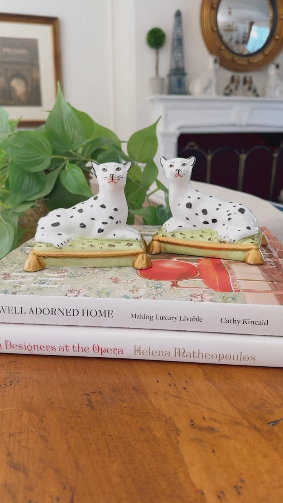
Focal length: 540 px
Judging by the image, how wide do you think the green leaf near (x=64, y=126) is?
0.05 metres
For the green leaf near (x=64, y=126) and the black decorative object on mantel near (x=177, y=59), which is farther from the camera?
the black decorative object on mantel
What's the biggest dimension of the green houseplant near (x=157, y=44)?
0.32 metres
In the real world, how long is the black decorative object on mantel near (x=177, y=59)?
0.41 metres
